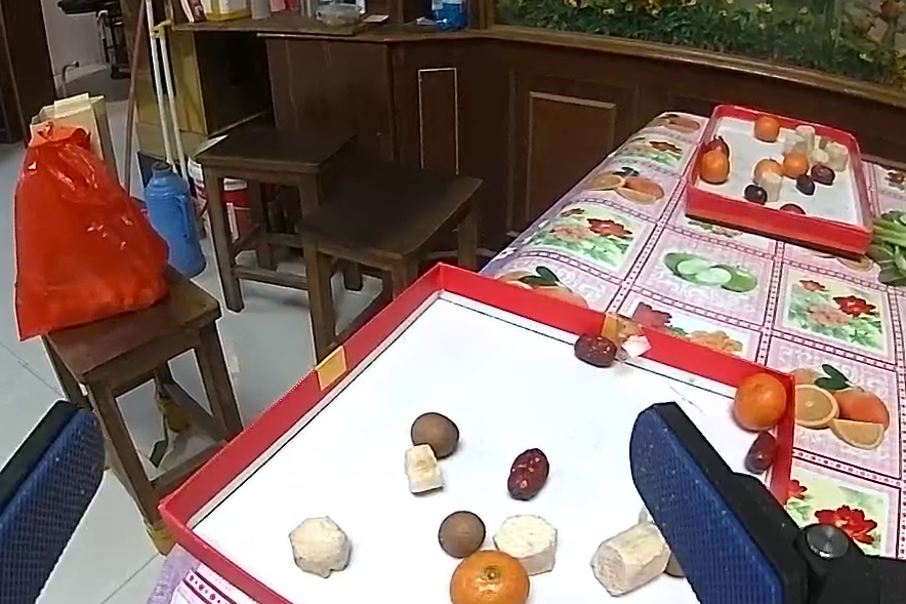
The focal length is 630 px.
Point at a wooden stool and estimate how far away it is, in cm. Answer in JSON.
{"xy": [382, 219], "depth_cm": 127.5}
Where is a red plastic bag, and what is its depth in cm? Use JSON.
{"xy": [92, 256], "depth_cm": 90.3}
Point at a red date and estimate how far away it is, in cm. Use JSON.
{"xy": [530, 470], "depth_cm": 28.9}
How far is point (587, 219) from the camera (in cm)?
55.9
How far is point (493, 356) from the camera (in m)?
0.40
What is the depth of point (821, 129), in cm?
66.5
